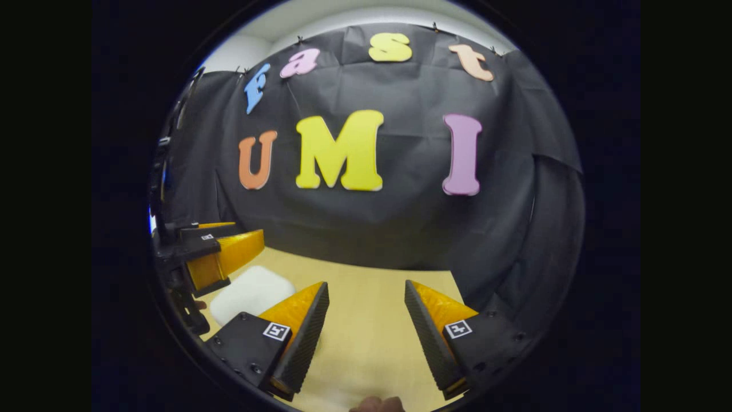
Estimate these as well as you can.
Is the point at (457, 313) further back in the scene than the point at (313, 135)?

no

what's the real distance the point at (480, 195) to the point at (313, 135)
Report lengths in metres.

As the crow flies, the point at (480, 195) to the point at (313, 135) is 0.716 meters.

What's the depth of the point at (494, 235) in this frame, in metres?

From where the picture was taken, the point at (494, 235) is about 0.640 meters away.

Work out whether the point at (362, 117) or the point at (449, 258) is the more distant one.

Of the point at (362, 117) and the point at (449, 258), the more remote from the camera is the point at (449, 258).

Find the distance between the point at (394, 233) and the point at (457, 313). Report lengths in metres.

The real-world distance between the point at (394, 233) and the point at (457, 313) is approximately 0.622 meters.

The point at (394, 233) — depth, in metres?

By my estimate, the point at (394, 233) is 0.710 meters from the camera.

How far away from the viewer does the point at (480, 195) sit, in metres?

Looking through the camera, the point at (480, 195) is about 0.606 meters away.

